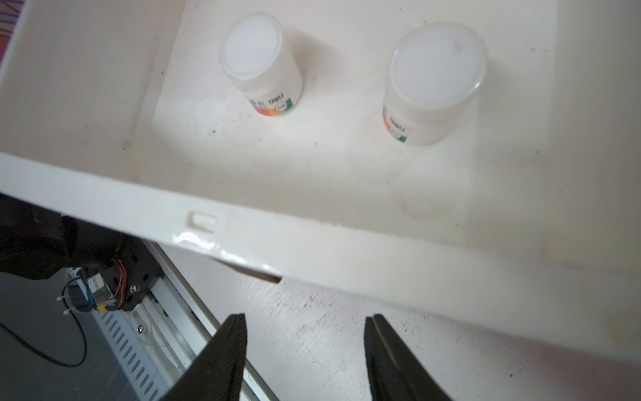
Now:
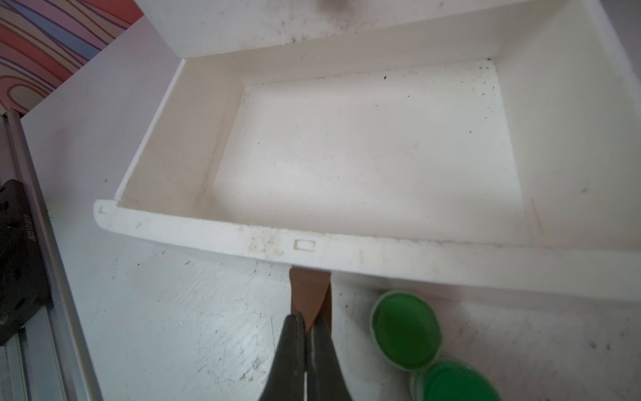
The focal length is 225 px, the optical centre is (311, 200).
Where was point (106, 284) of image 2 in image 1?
[203, 263]
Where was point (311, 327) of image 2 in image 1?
on the gripper
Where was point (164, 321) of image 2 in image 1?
[250, 282]
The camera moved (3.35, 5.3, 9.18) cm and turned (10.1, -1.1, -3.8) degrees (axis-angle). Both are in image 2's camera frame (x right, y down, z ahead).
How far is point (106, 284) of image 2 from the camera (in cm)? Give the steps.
Same point in image 1: (203, 263)
Lens distortion: small
With the camera's turn undone = (203, 263) rotated by (-10.1, 1.1, 3.8) degrees = (196, 300)
Shift in x = 196 − 106 = 90 px
Pixels from centre = 196 − 311 = -115 px
Depth = (focal length × move right − pixels from centre × move ahead) / shift = (225 × 3.35 − (-115) × 9.18) / 90 = (753.75 − (-1055.7)) / 90 = 1809.45 / 90 = 20.1 cm
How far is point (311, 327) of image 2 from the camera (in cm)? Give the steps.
Same point in image 1: it moves with the camera, so can't triangulate
Depth ≈ 8.5 cm
